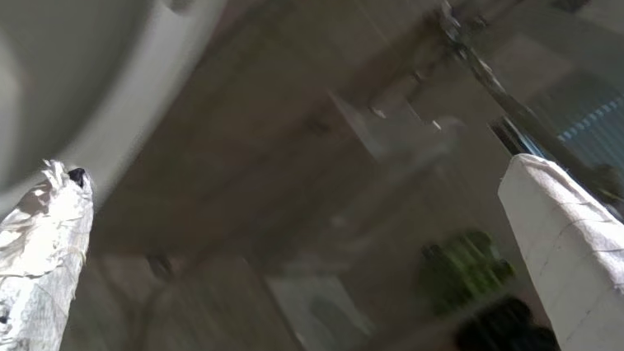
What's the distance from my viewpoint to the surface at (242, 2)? 89.9 cm
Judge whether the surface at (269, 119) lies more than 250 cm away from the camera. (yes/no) no
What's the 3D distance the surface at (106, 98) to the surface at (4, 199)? 12.4 cm
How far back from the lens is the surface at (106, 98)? 42.0 cm
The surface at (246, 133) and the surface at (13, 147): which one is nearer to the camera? the surface at (13, 147)
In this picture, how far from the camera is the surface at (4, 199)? 42.3 cm
